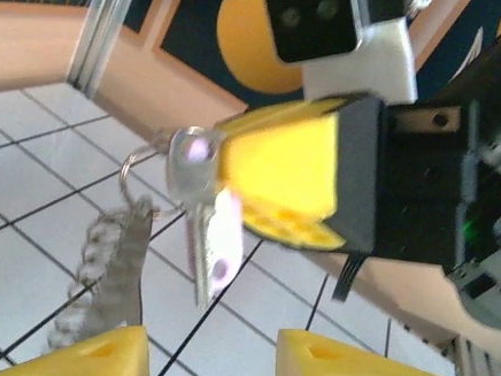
How far to go forward till I'm level with the keys at pixel column 208, row 233?
4.5 cm
